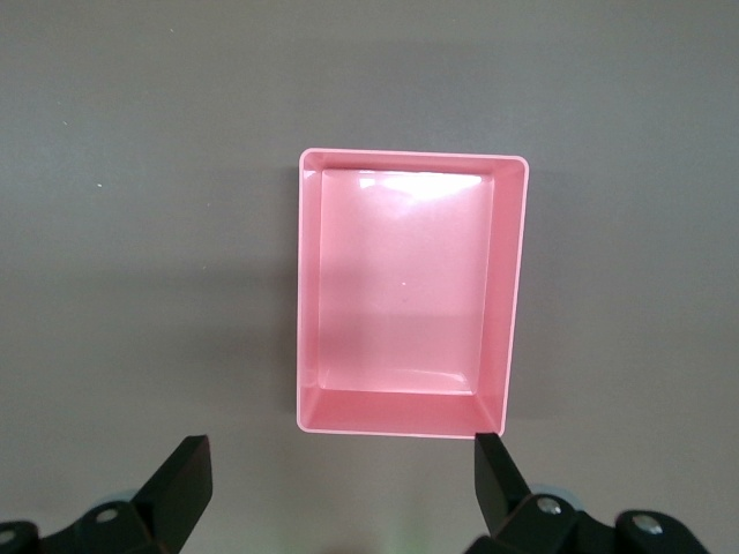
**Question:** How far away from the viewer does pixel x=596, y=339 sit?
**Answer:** 594 millimetres

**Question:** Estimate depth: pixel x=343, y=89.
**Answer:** 550 millimetres

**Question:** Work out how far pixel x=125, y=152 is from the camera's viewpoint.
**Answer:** 569 millimetres

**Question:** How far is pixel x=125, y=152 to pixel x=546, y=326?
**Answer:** 593 millimetres

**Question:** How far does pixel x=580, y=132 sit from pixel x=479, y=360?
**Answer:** 318 millimetres

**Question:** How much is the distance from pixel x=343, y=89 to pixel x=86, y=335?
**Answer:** 479 millimetres

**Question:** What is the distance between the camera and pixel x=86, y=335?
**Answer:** 611 millimetres

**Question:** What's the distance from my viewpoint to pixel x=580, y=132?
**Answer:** 550 millimetres

